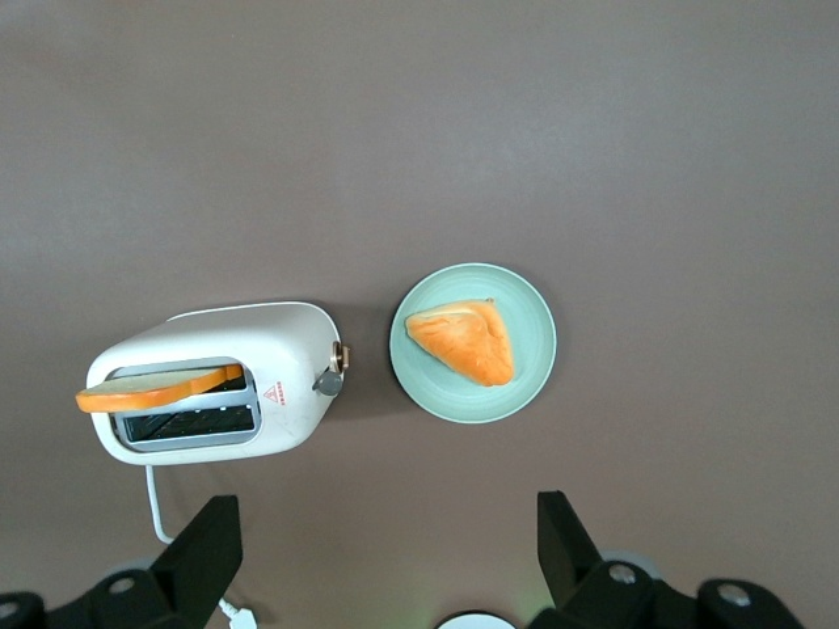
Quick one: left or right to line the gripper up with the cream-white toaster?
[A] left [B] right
A
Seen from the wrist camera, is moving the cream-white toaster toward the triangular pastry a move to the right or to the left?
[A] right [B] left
A
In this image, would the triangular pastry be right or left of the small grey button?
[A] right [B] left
A
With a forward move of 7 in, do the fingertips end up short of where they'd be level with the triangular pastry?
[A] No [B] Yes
B
